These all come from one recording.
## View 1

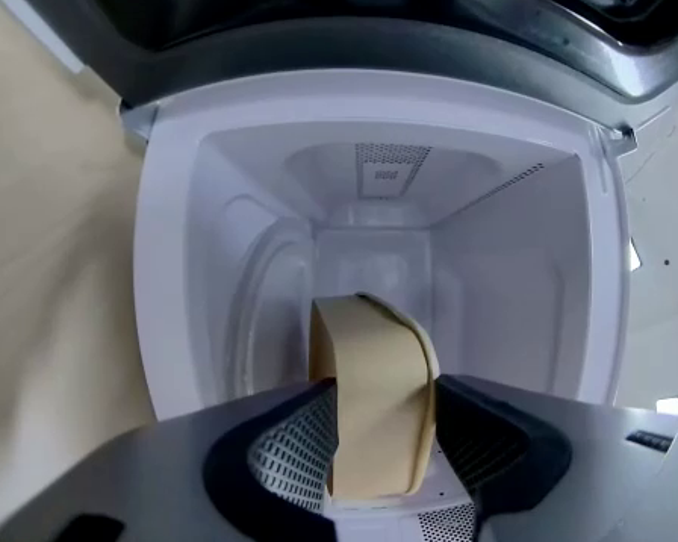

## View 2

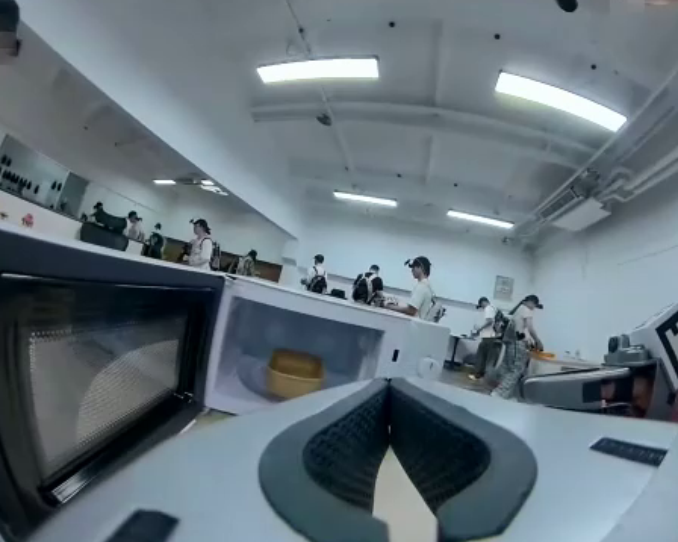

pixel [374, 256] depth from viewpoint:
4886 millimeters
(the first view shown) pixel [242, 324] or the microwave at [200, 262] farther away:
pixel [242, 324]
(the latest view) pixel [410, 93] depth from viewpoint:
2261 millimeters
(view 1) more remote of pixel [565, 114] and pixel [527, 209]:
pixel [527, 209]
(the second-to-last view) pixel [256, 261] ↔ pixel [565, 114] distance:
183 millimeters
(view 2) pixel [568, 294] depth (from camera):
2615 millimeters
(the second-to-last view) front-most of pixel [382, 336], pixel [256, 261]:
pixel [382, 336]
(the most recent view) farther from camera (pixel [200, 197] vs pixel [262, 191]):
pixel [200, 197]
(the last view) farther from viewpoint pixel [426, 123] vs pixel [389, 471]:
pixel [426, 123]
